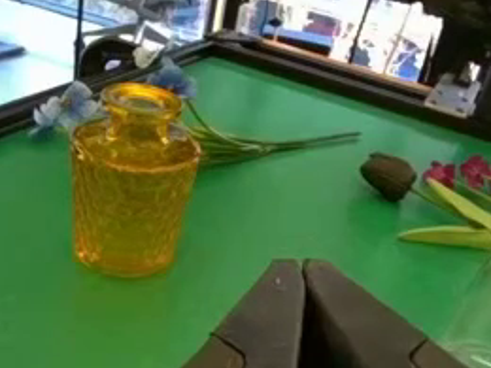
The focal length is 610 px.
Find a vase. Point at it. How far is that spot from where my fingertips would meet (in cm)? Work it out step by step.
Where the fingertips would meet: pixel (289, 292), depth ≈ 11.0 cm
Vase: pixel (136, 153), depth ≈ 33.3 cm
Forward = object depth − fingertip depth = 33.3 − 11.0 = 22.3 cm
Right of the fingertips ≈ -6.2 cm
Down from the fingertips ≈ -3.6 cm
Total distance = √(forward² + right² + down²) = √(22.3² + (-6.2)² + (-3.6)²) = 23.4 cm
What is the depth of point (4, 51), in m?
3.165
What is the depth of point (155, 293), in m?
0.348
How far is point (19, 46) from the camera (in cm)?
327.1
